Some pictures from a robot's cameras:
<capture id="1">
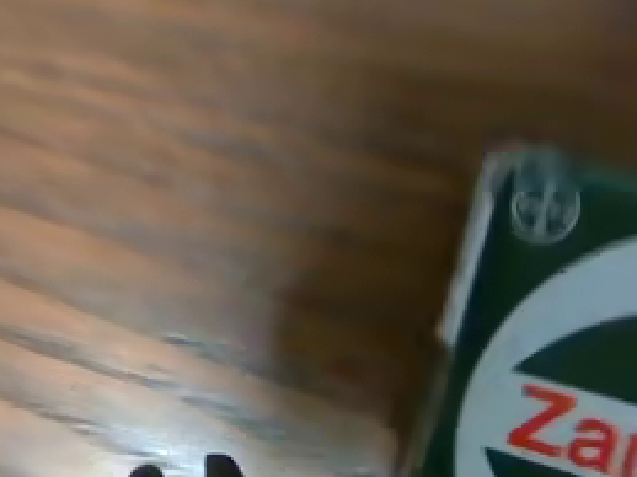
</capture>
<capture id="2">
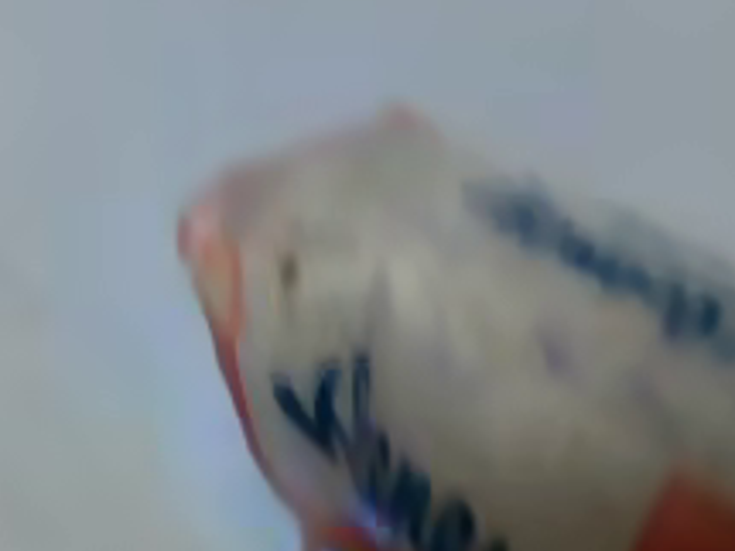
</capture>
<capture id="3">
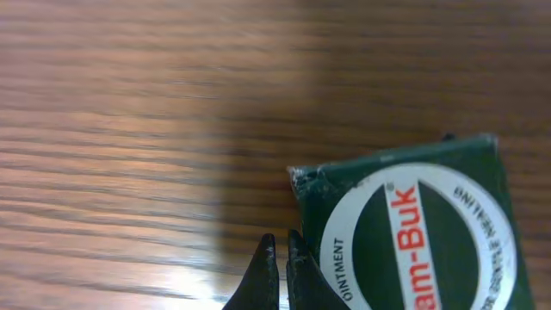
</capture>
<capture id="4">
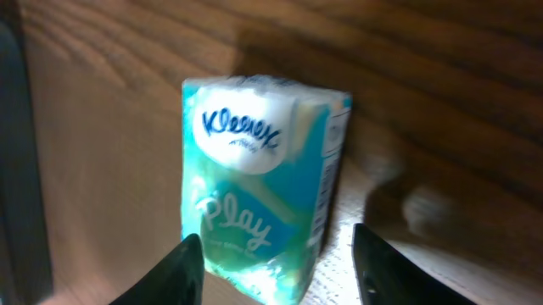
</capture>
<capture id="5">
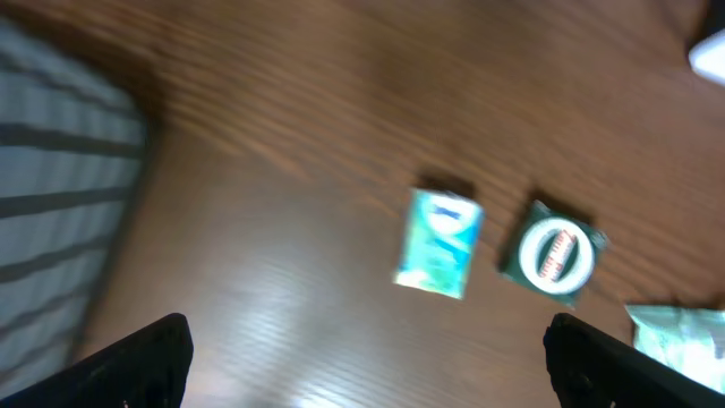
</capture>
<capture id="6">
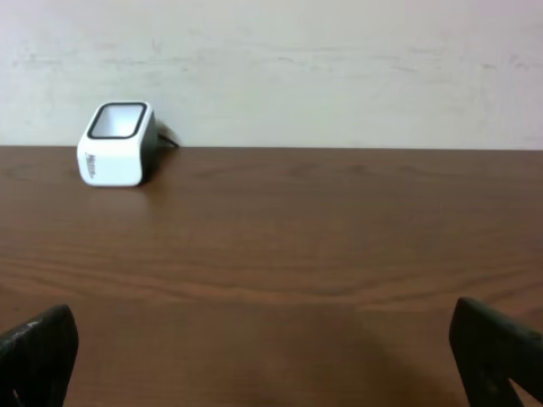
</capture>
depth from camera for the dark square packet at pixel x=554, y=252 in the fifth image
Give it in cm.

28.4 cm.

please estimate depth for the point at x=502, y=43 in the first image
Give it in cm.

12.8 cm.

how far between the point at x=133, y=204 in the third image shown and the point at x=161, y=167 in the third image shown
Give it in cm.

1.9 cm.

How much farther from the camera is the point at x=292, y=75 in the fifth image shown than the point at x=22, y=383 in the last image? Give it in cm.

23.1 cm.

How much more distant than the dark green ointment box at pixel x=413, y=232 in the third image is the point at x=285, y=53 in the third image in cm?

2.7 cm.

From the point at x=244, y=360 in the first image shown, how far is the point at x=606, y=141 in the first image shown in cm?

6.3 cm.

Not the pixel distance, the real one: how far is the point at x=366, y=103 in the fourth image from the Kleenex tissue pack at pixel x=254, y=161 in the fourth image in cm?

4.2 cm.

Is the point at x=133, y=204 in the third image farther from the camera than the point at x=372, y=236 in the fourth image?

Yes.

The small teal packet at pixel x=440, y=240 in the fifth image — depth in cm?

27.7 cm.

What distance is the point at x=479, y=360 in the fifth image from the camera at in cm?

31.5 cm.

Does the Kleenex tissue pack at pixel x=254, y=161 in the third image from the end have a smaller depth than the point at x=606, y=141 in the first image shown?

Yes.

